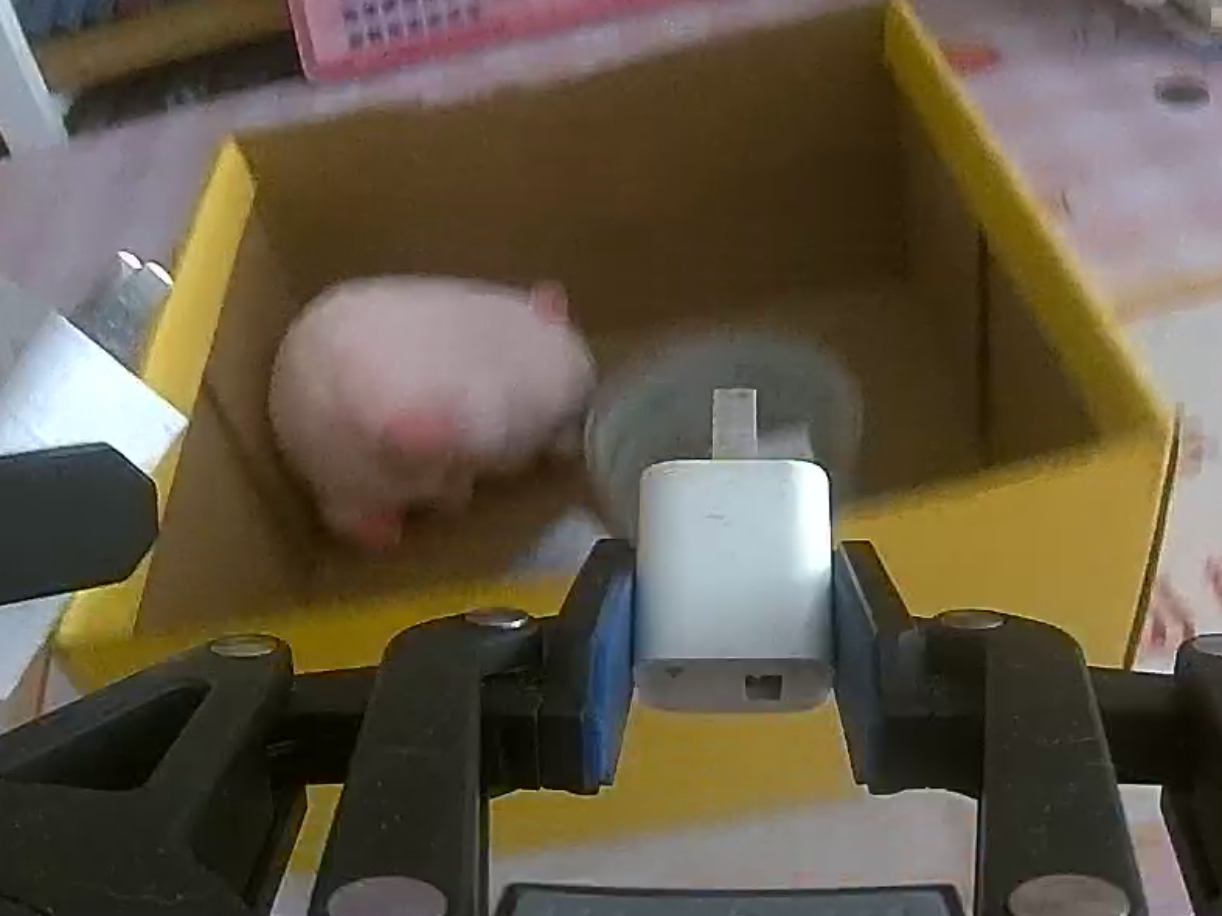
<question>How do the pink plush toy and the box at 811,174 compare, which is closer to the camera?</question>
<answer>The pink plush toy is nearer the lens.</answer>
